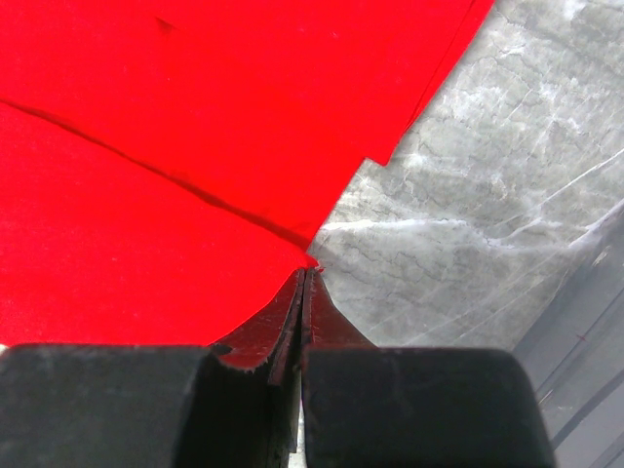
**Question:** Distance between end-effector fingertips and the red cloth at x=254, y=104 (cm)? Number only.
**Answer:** 7.2

